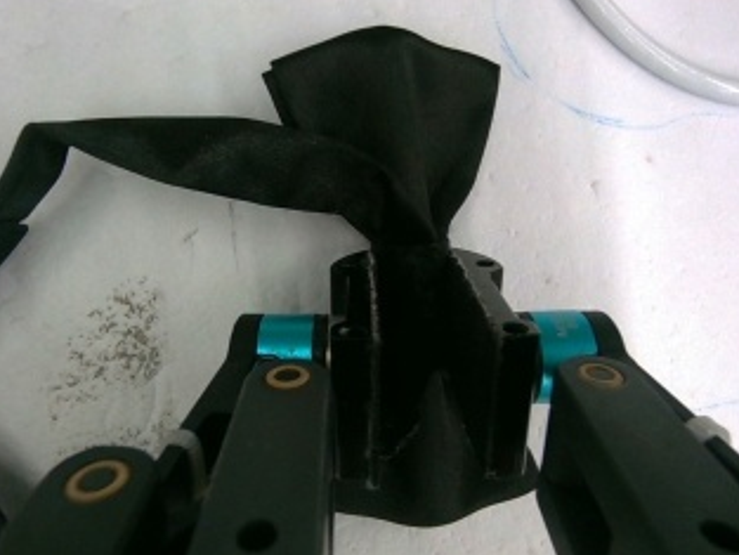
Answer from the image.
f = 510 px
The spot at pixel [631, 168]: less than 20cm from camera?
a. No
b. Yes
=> b
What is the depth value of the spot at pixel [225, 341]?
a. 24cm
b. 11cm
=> b
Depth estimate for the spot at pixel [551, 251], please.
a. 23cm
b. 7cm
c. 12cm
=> c
